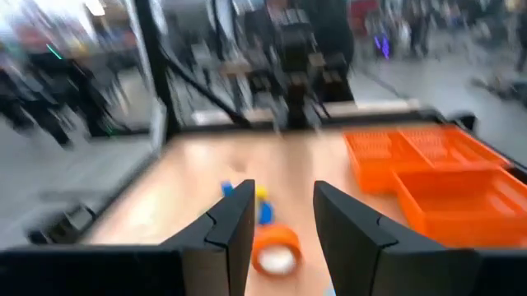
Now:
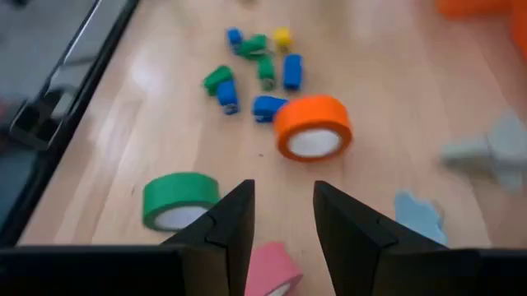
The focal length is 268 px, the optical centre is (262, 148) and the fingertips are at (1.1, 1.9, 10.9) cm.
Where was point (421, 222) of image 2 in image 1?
out of view
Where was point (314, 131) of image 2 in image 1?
[278, 250]
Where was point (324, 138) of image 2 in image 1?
[285, 258]
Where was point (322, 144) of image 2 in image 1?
[283, 263]
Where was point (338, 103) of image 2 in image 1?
[294, 233]
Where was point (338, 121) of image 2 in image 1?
[294, 244]
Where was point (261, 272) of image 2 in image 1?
out of view
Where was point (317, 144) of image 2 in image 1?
[280, 262]
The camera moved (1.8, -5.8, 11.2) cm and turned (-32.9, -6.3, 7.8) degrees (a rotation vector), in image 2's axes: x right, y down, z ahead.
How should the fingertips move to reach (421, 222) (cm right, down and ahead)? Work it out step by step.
In image 1: out of view, so can't triangulate
Depth ≈ 16.7 cm
Right of the camera ≈ 10.1 cm
Down from the camera ≈ 4.7 cm
Offset = (right, down, depth) - fingertips = (10.1, 4.7, 16.7) - (1.1, 1.9, 10.9) = (9.0, 2.8, 5.8) cm
Between the fingers? no
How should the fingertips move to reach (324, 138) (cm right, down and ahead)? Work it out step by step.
In image 1: (285, 258)
Lens distortion: small
Without the rotation = (285, 258) rotated by (32.9, 6.3, -7.8) degrees = (317, 93)
Parallax in y = 93 - 138 = -45 px
Pixels from centre = 93 - 148 = -55 px
Depth = (focal length * move down - pixels from centre * move ahead) / parallax = (268 * (-5.8) - (-55) * 11.2) / (-45) = (-1554.4 - (-616)) / (-45) = -938.4 / (-45) = 20.9 cm
Right of the camera = (x - centre x) * depth / focal length = (324 - 262) * 20.9 / 268 = 4.8 cm
Down from the camera = (y - centre y) * depth / focal length = (138 - 148) * 20.9 / 268 = -0.8 cm
Offset = (right, down, depth) - fingertips = (4.8, -0.8, 20.9) - (1.1, 1.9, 10.9) = (3.7, -2.7, 10.0) cm
Between the fingers? no
